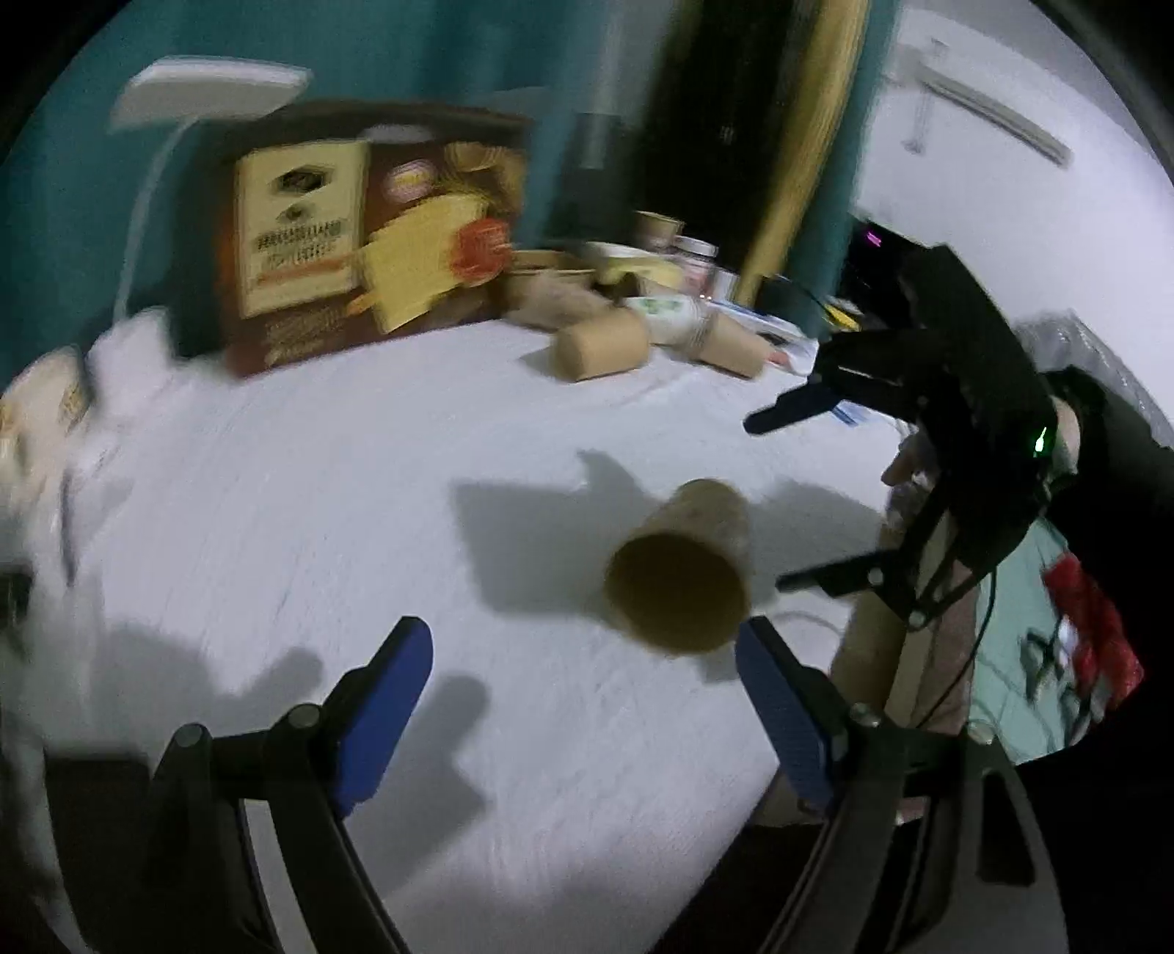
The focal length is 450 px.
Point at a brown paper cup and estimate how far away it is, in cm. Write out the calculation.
Pixel: (609, 343)
Edge pixels: (552, 353), (648, 332)
Apparent size = √((648 - 552)² + (353 - 332)²) = 98 px
Physical size ≈ 9.6 cm
Distance = focal length × physical size / apparent size = 450 × 9.6 / 98 = 44.1 cm
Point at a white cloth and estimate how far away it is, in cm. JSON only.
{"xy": [569, 783], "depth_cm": 16.1}
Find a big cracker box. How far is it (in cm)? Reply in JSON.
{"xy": [365, 220], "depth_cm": 32.0}
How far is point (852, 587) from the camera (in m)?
0.172
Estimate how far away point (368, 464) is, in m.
0.279
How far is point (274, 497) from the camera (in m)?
0.236
